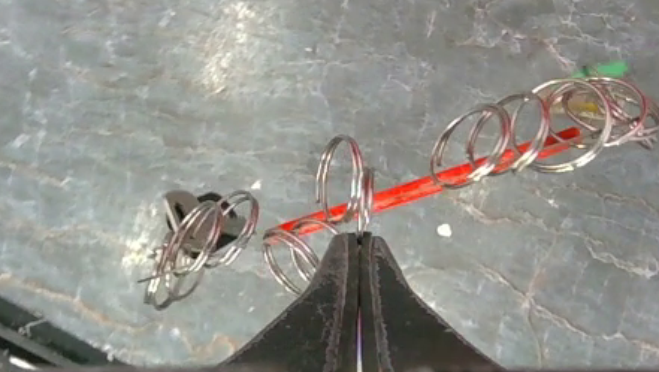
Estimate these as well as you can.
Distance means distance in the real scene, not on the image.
Going straight from the spot at (416, 205) to the spot at (35, 81) covers twenty-one centimetres.
The z-distance from the camera to the spot at (90, 105) is thirty-four centimetres.
Comparing the spot at (5, 138) and the spot at (649, 88), the smaller distance from the camera belongs to the spot at (649, 88).
By my estimate, the spot at (416, 205) is thirty-two centimetres from the camera.
The distance from the camera to the spot at (35, 81) is thirty-four centimetres.
